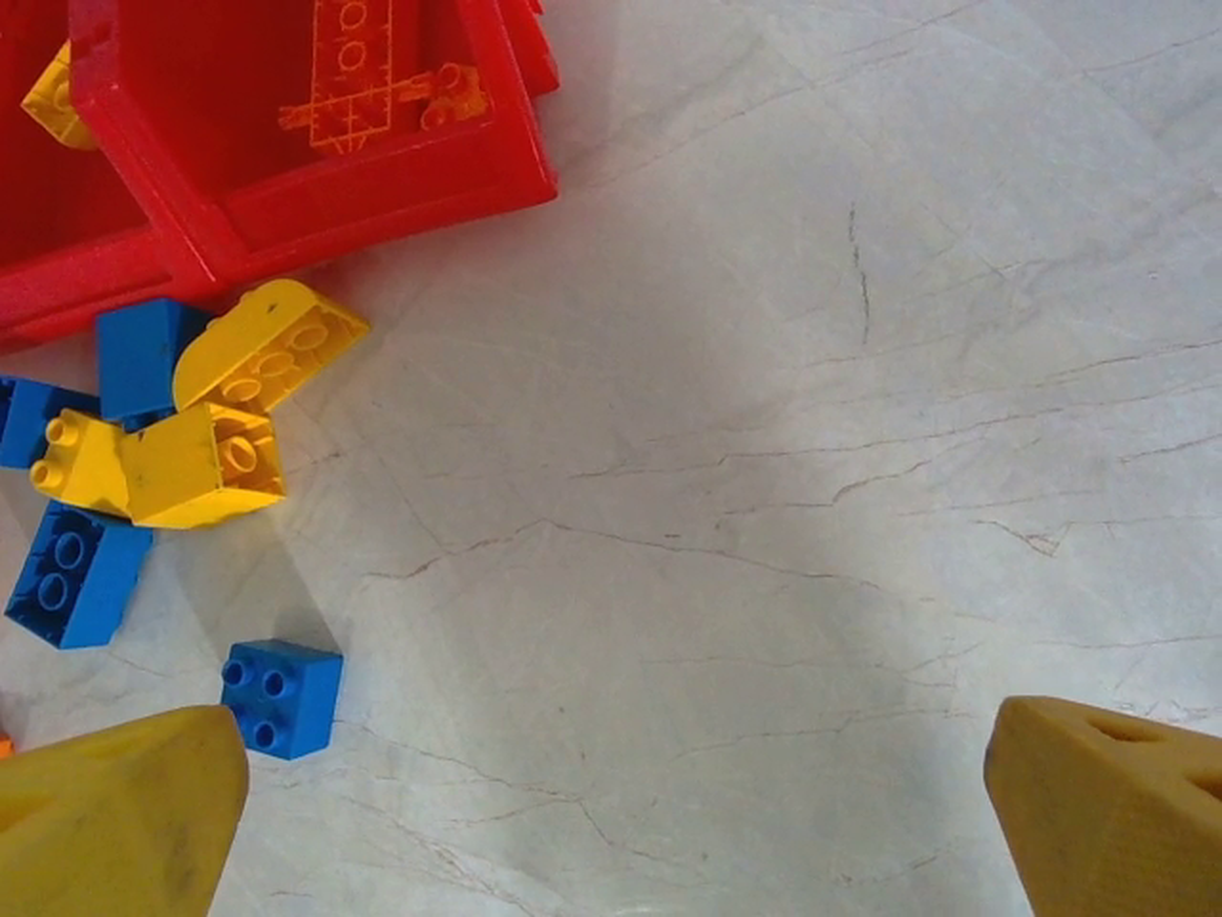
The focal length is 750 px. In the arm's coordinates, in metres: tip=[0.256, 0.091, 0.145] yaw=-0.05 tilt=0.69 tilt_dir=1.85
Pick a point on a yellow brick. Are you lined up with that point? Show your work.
Yellow brick: at (79, 472)
Spot straight below the gripper: (733, 662)
Error right in the image ≈ -0.226 m
Error up in the image ≈ 0.066 m
Image right, in the arm's axes = (cos(yaw), sin(yaw)) = (cos(-0.05), sin(-0.05)) = (0.999, -0.050)
Image up, in the arm's axes = (-sin(yaw), cos(yaw)) = (0.050, 0.999)
Move = error right · image right + error up · image up = -0.226 · (0.999, -0.050) + 0.066 · (0.050, 0.999) = (-0.222, 0.077) m
Goal = tip + move = (0.256, 0.091) + (-0.222, 0.077) = (0.034, 0.168) m
Length of the move = √((-0.222)² + 0.077²) = 0.235 m
Lined up (within 0.02 m)? 0.235 ≥ 0.02, so no
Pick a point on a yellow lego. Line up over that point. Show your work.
Yellow lego: at (260, 352)
Spot straight below the gripper: (733, 662)
Error right in the image ≈ -0.152 m
Error up in the image ≈ 0.104 m
Image right, in the arm's axes = (cos(yaw), sin(yaw)) = (cos(-0.05), sin(-0.05)) = (0.999, -0.050)
Image up, in the arm's axes = (-sin(yaw), cos(yaw)) = (0.050, 0.999)
Move = error right · image right + error up · image up = -0.152 · (0.999, -0.050) + 0.104 · (0.050, 0.999) = (-0.147, 0.111) m
Goal = tip + move = (0.256, 0.091) + (-0.147, 0.111) = (0.109, 0.202) m
Length of the move = √((-0.147)² + 0.111²) = 0.184 m
Lined up to begin with (within 0.02 m)? 0.184 ≥ 0.02, so no
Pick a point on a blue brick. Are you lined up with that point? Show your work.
Blue brick: at (281, 686)
Spot straight below the gripper: (733, 662)
Error right in the image ≈ -0.142 m
Error up in the image ≈ -0.007 m
Image right, in the arm's axes = (cos(yaw), sin(yaw)) = (cos(-0.05), sin(-0.05)) = (0.999, -0.050)
Image up, in the arm's axes = (-sin(yaw), cos(yaw)) = (0.050, 0.999)
Move = error right · image right + error up · image up = -0.142 · (0.999, -0.050) + (-0.007) · (0.050, 0.999) = (-0.142, 0.000) m
Goal = tip + move = (0.256, 0.091) + (-0.142, 0.000) = (0.114, 0.091) m
Length of the move = √((-0.142)² + 0.000²) = 0.142 m
Lined up (within 0.02 m)? 0.142 ≥ 0.02, so no
